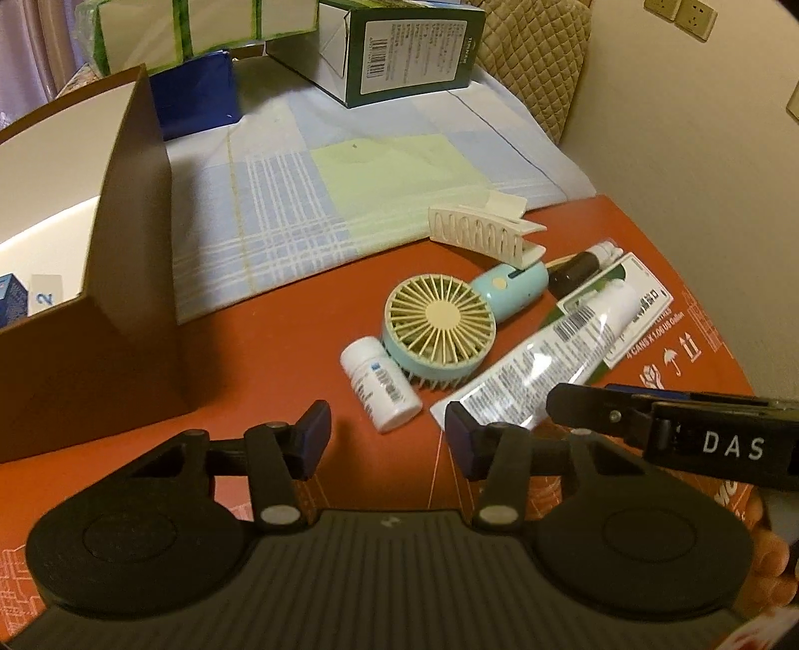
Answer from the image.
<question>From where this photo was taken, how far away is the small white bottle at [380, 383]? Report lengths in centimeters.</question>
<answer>That's 18.7 centimeters.</answer>
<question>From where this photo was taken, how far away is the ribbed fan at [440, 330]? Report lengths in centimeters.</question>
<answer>That's 19.9 centimeters.</answer>
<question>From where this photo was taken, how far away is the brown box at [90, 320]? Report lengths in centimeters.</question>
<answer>That's 9.9 centimeters.</answer>
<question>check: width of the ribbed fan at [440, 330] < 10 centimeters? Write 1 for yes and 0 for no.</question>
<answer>1</answer>
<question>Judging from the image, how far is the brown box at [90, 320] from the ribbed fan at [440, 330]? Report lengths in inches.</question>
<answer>Looks like 6.5 inches.</answer>
